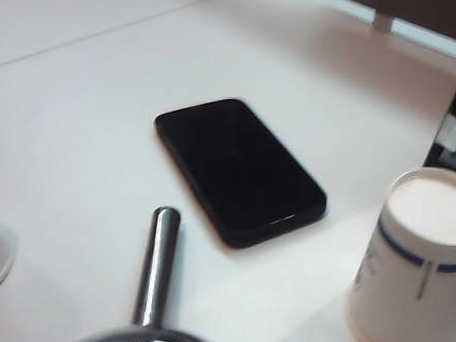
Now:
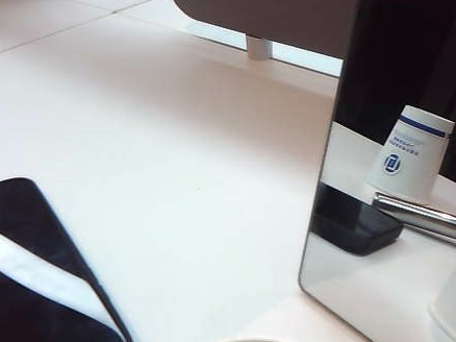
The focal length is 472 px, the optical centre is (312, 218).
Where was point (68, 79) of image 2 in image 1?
[239, 34]
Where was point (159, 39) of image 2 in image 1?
[302, 7]
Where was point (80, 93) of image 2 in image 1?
[250, 46]
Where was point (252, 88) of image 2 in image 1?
[377, 56]
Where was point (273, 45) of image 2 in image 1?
[394, 21]
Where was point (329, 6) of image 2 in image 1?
[450, 0]
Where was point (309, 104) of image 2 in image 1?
[421, 75]
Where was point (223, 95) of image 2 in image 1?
[355, 60]
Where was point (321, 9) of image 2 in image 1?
[443, 1]
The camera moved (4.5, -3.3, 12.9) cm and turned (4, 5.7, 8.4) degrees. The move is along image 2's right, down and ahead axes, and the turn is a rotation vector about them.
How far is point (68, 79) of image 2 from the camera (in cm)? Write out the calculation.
Match in image 1: (239, 34)
Lens distortion: small
Corrected for the turn = (239, 34) rotated by (-4, -5.7, -8.4) degrees = (169, 83)
Shift in x = 169 − 68 = 101 px
Pixels from centre = 169 − 312 = -143 px
Depth = (focal length × move right − pixels from centre × move ahead) ÷ shift = (472 × 4.5 − (-143) × 12.9) ÷ 101 = (2124 − (-1844.7)) ÷ 101 = 3968.7 ÷ 101 = 39.3 cm
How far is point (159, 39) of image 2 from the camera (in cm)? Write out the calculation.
Match in image 1: (302, 7)
Lens distortion: small
Corrected for the turn = (302, 7) rotated by (-4, -5.7, -8.4) degrees = (228, 50)
Shift in x = 228 − 159 = 69 px
Pixels from centre = 228 − 312 = -84 px
Depth = (focal length × move right − pixels from centre × move ahead) ÷ shift = (472 × 4.5 − (-84) × 12.9) ÷ 69 = (2124 − (-1083.6)) ÷ 69 = 3207.6 ÷ 69 = 46.5 cm
